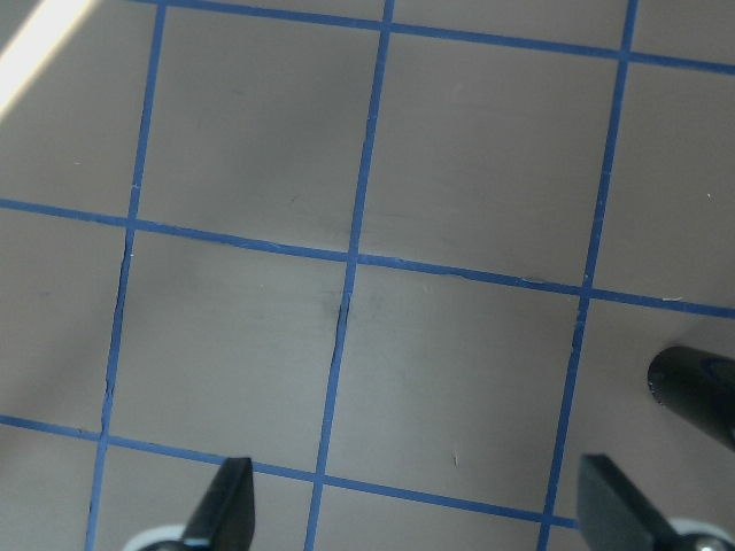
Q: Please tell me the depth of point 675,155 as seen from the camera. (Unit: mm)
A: Looks like 527 millimeters.
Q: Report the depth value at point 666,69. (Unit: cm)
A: Close to 52.5 centimeters.
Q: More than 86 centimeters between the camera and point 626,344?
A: No.
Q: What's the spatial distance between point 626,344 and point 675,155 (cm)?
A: Around 19.5 centimeters.
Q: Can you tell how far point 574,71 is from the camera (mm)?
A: 532 millimeters, roughly.
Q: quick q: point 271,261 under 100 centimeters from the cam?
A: Yes.
